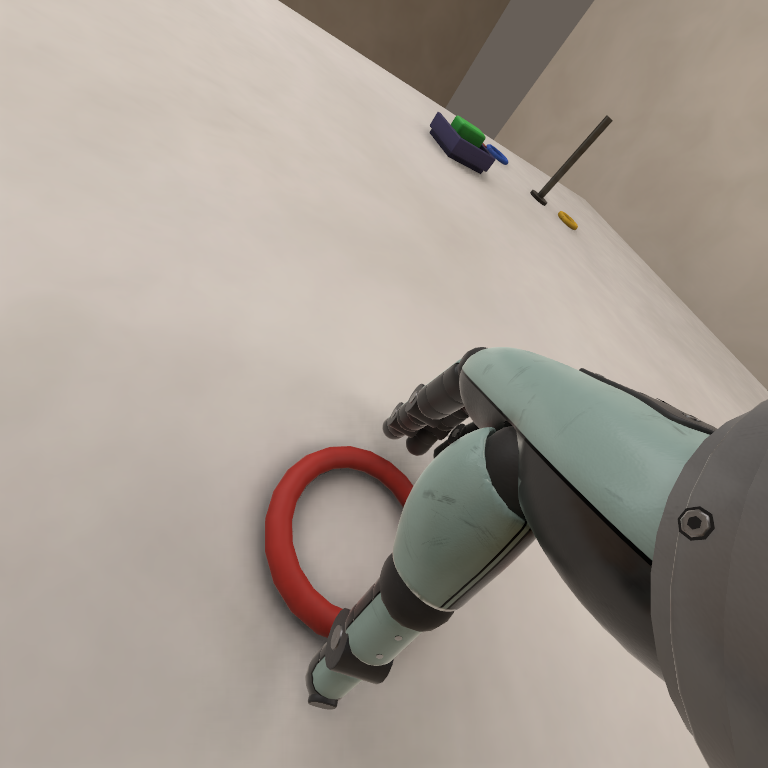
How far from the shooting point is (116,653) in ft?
0.403

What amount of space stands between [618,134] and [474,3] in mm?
2685

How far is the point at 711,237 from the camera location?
185.9 cm

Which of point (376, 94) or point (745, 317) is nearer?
point (376, 94)

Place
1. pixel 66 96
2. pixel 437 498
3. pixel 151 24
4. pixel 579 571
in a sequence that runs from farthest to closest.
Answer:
pixel 151 24 → pixel 66 96 → pixel 437 498 → pixel 579 571

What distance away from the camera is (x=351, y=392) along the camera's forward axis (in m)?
0.246

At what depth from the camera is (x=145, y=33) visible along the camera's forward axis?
38.0 cm

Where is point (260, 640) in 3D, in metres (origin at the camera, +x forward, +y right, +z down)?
(0.145, -0.047, 0.098)

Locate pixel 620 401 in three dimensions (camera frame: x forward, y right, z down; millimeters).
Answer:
(75, 47, 3)

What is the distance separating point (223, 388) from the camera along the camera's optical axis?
0.198 m

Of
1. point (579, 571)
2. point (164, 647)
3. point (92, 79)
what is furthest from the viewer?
point (92, 79)

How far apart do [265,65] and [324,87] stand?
0.369 feet

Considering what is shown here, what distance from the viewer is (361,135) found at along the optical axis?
55.6 centimetres

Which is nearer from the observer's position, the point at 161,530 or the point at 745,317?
the point at 161,530

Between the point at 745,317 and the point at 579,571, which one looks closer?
the point at 579,571

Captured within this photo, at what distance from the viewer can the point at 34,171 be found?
21.4 cm

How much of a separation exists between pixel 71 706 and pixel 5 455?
8.5 centimetres

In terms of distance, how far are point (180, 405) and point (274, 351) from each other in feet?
0.216

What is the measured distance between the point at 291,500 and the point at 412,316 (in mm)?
214

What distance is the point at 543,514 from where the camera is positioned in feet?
0.228

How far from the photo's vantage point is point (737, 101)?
5.812 feet

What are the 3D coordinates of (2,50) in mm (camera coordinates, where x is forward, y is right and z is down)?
(256, -257, -224)

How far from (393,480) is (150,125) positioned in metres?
0.327
